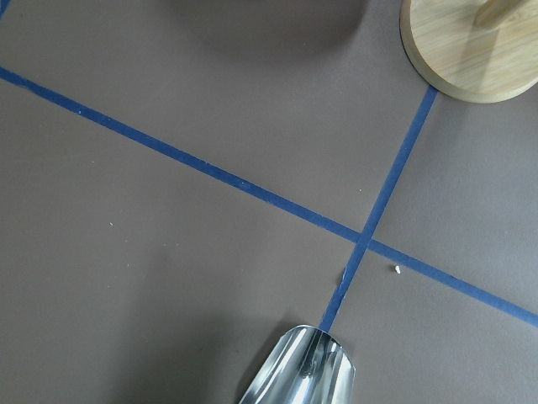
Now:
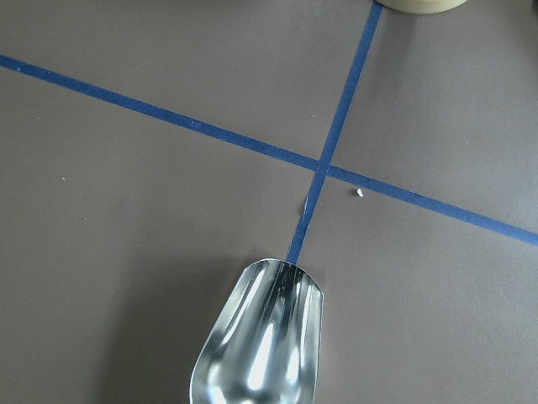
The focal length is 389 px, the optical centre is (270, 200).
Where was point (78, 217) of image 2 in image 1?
[121, 263]
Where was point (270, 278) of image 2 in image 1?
[304, 344]
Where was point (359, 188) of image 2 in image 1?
[397, 264]
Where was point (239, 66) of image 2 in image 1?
[293, 133]
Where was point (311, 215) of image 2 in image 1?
[348, 285]
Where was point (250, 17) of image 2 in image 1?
[309, 87]
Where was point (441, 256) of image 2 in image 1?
[470, 340]
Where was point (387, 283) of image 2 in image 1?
[415, 361]
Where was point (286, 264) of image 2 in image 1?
[319, 332]
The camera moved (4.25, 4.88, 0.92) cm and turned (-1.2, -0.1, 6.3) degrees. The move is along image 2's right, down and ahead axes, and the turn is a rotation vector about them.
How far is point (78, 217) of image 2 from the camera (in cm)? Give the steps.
In image 1: (121, 263)
Lens distortion: small
Corrected for the turn = (121, 263) rotated by (1.2, 0.1, -6.3) degrees = (130, 270)
Parallax in y = 270 - 217 = 53 px
Pixels from centre = 270 - 200 = 70 px
Depth = (focal length × move down - pixels from centre × move ahead) / parallax = (389 × 4.88 - 70 × 0.92) / 53 = (1898.32 - 64.4) / 53 = 1833.92 / 53 = 34.6 cm
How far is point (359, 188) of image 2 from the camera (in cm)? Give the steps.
In image 1: (397, 264)
Lens distortion: small
Corrected for the turn = (397, 264) rotated by (1.2, 0.1, -6.3) degrees = (403, 241)
Parallax in y = 241 - 188 = 53 px
Pixels from centre = 241 - 200 = 41 px
Depth = (focal length × move down - pixels from centre × move ahead) / parallax = (389 × 4.88 - 41 × 0.92) / 53 = (1898.32 - 37.72) / 53 = 1860.6 / 53 = 35.1 cm
